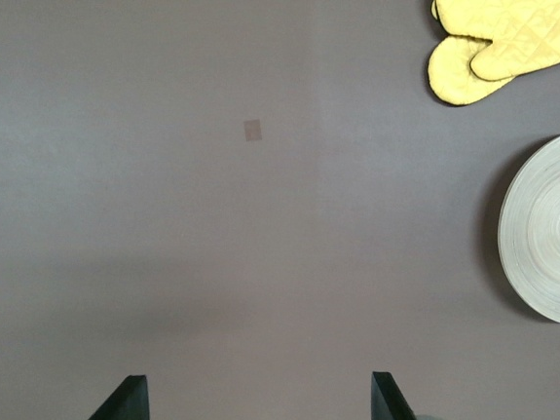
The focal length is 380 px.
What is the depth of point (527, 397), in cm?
62.2
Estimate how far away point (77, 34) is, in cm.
53.4
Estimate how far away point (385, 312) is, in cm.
59.7
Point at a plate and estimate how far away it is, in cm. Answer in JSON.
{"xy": [547, 210], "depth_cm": 56.6}
